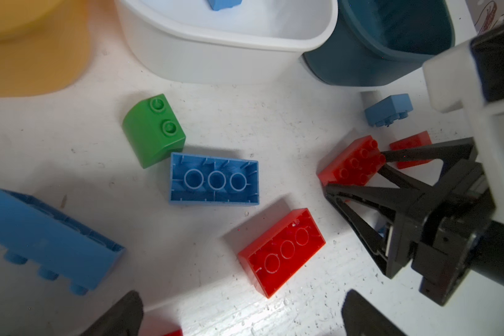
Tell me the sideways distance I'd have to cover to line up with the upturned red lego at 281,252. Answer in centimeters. From here, 3.1 cm to the right.
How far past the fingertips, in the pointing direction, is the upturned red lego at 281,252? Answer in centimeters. Still 5.6 cm.
